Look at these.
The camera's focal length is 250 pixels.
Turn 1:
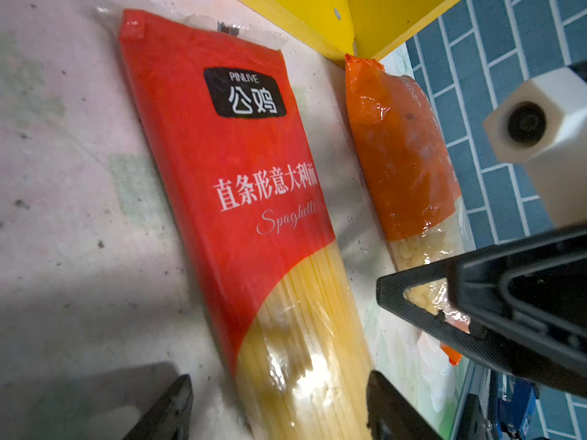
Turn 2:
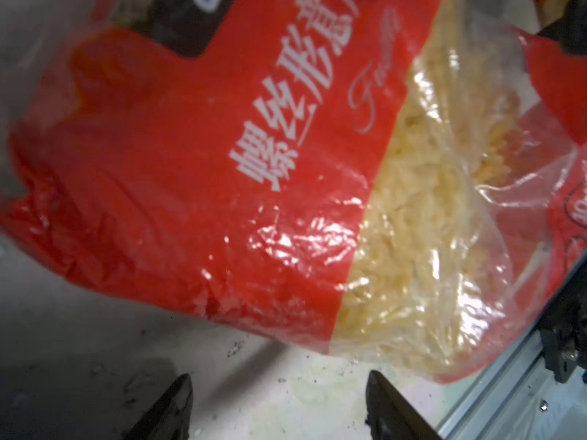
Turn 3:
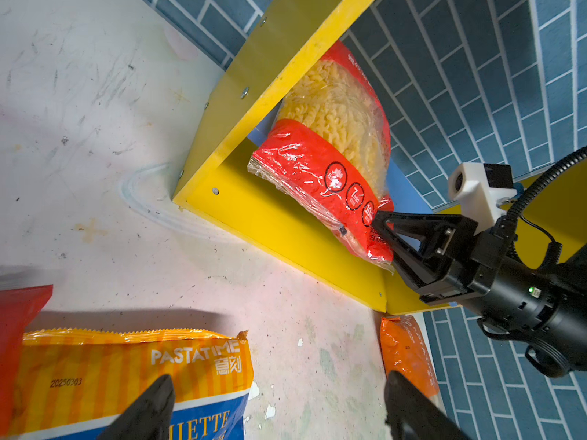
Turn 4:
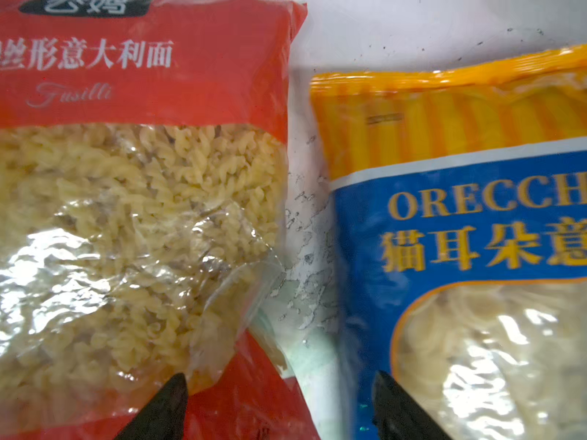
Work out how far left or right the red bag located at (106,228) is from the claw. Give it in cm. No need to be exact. 7 left
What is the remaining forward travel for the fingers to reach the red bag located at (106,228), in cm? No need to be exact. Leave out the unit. 3
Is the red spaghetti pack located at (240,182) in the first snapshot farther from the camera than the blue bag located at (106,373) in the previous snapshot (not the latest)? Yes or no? No.
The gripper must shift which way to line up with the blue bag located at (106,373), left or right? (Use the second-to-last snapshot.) left
